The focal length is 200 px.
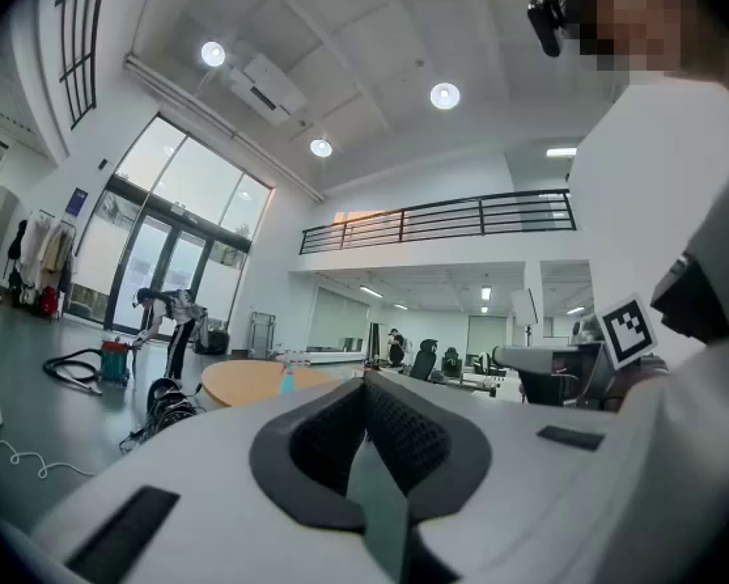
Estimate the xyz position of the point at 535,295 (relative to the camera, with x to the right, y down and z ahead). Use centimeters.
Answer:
(221.7, 7.5, 211.3)

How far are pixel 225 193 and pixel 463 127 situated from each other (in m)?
5.39

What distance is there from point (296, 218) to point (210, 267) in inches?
100.39

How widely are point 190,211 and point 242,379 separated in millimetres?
4073

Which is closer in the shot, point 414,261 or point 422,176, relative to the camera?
point 414,261

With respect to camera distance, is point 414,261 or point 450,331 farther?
point 450,331

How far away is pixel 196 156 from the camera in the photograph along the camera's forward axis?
9.425 ft

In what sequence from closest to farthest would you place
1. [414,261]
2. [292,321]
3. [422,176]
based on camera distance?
1. [414,261]
2. [422,176]
3. [292,321]

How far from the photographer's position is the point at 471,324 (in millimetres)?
6752

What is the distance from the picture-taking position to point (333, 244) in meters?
4.57

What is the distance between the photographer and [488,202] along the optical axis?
2870mm

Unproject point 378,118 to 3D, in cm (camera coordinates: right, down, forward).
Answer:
(34.4, -391.6, 354.7)

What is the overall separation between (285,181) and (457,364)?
25.551 feet

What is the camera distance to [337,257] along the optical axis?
4118 mm

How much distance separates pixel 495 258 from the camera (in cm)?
250.4

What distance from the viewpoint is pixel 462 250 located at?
9.130 ft

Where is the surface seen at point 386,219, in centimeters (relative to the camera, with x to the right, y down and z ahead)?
(46.2, -149.5, 389.5)

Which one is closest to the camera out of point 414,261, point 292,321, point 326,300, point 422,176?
point 414,261

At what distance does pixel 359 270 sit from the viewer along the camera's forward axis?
391.8cm

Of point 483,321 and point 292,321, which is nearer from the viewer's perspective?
point 292,321

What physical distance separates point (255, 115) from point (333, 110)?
1.90 meters

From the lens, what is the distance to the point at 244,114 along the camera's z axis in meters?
3.10

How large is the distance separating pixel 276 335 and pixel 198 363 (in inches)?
80.18
